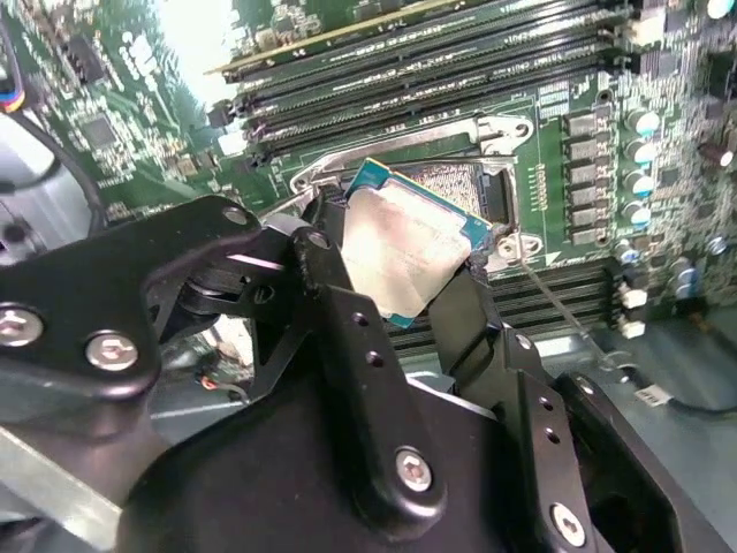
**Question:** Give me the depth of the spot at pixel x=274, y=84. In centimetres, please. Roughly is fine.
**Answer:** I'd say 17 centimetres.

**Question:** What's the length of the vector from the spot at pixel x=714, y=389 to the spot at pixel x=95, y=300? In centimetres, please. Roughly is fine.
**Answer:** Around 24 centimetres.

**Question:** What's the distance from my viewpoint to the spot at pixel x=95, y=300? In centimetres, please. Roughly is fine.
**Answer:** About 7 centimetres from the camera.

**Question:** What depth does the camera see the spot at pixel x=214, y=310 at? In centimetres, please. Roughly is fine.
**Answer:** Roughly 10 centimetres from the viewpoint.

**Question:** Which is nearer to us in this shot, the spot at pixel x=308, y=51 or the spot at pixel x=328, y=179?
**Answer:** The spot at pixel x=308, y=51 is closer to the camera.

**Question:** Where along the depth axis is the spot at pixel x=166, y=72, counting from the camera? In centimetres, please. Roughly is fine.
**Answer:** Depth: 17 centimetres.

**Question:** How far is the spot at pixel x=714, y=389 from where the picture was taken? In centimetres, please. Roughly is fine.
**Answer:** Around 20 centimetres.

